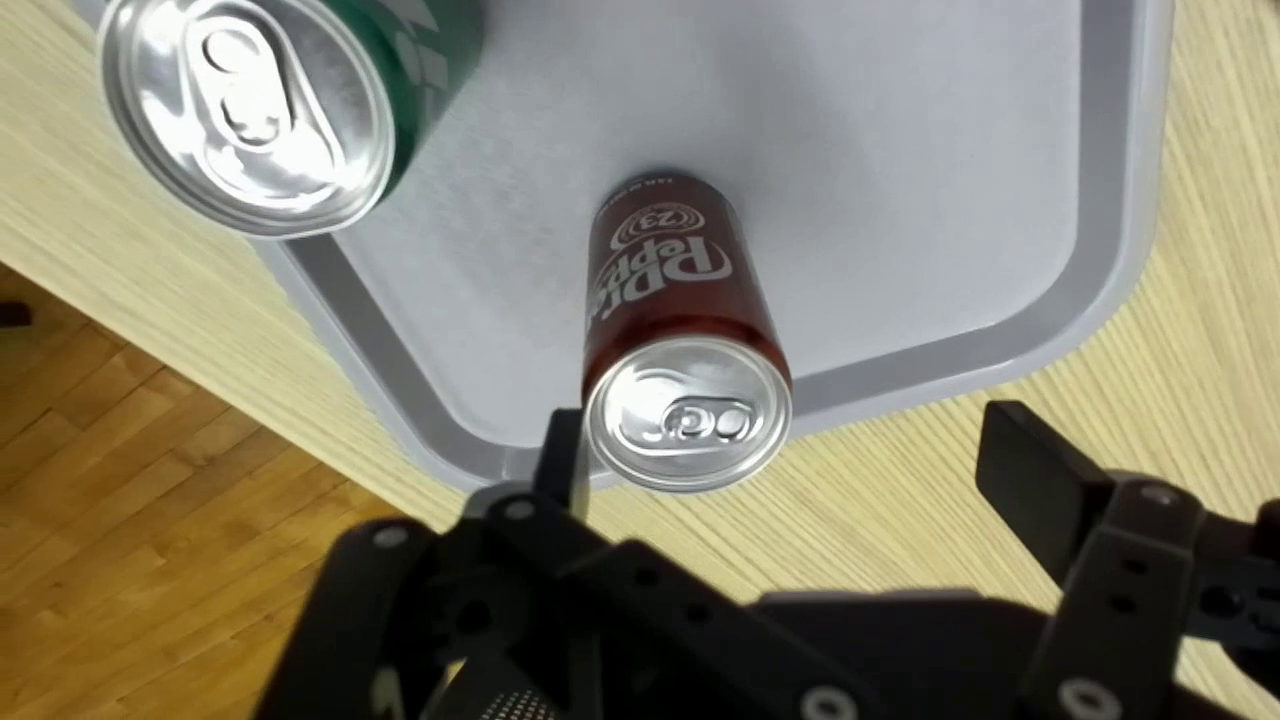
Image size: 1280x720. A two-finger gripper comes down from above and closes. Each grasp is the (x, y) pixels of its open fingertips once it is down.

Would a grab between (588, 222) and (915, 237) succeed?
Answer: No

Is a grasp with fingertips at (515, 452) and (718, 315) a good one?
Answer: No

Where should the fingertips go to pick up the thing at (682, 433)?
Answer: [[555, 369], [813, 339]]

